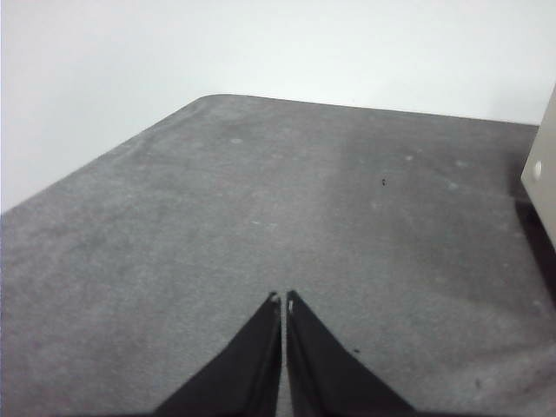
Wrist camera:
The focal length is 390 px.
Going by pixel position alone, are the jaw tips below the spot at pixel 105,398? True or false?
False
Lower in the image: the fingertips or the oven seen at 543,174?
The fingertips
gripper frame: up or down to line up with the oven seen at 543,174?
Down
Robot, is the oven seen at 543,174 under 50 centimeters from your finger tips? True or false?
True
